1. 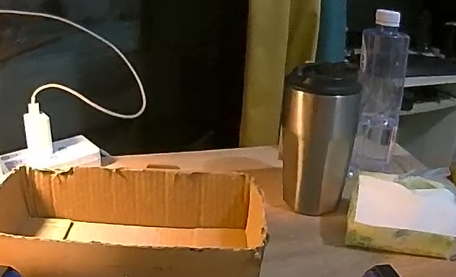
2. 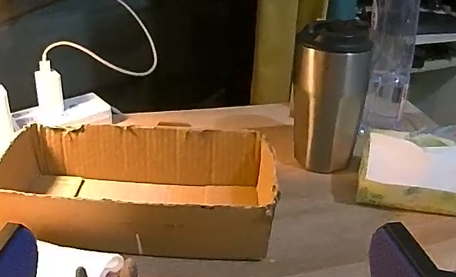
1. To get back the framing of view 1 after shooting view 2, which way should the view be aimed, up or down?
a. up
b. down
a
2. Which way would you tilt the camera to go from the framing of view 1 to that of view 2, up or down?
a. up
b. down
b
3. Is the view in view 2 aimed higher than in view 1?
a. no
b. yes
a
